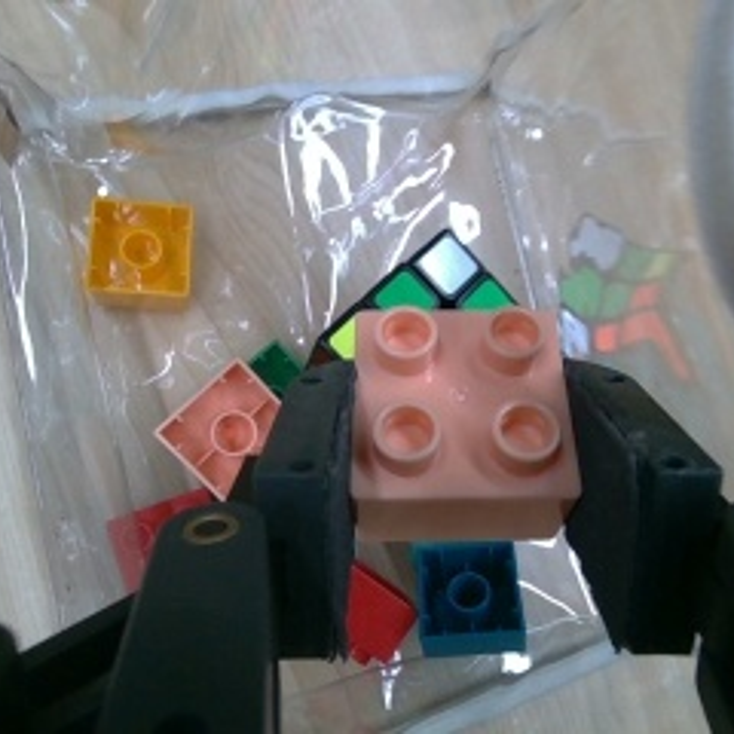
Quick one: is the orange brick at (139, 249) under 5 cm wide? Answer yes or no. Yes.
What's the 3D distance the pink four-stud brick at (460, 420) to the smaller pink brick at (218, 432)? 11.8 cm.
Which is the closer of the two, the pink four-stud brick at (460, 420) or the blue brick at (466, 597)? The pink four-stud brick.
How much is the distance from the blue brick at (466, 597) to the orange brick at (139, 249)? 15.5 cm.
